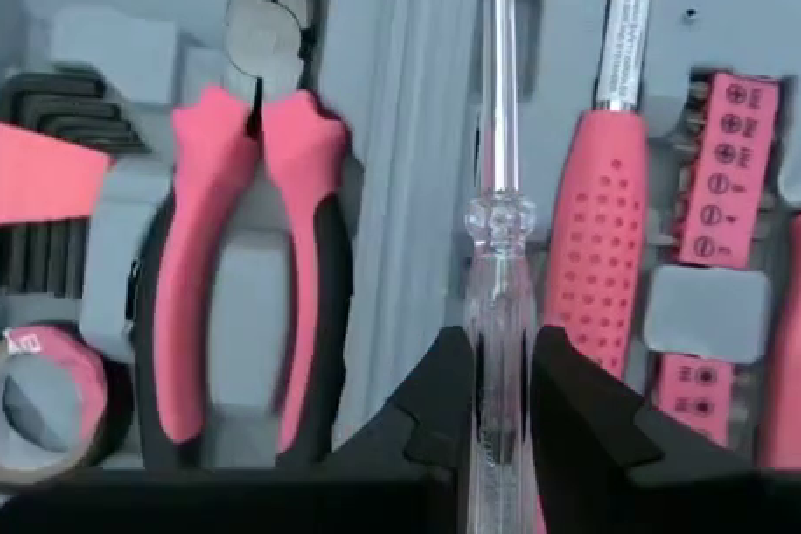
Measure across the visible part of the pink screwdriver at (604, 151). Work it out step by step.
True span ≈ 1.8 cm
Edge pixels: (572, 147), (645, 157)
Span in the image = √((645 − 572)² + (157 − 147)²) = 74 px
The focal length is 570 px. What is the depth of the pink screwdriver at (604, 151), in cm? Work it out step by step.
Distance = focal length × true span ÷ span in the image = 570 × 1.8 ÷ 74 = 13.9 cm
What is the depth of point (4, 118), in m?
0.15
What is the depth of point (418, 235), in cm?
14.0
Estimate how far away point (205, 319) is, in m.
0.15
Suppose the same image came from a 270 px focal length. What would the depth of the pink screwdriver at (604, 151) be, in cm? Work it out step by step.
Distance = focal length × true span ÷ span in the image = 270 × 1.8 ÷ 74 = 6.6 cm
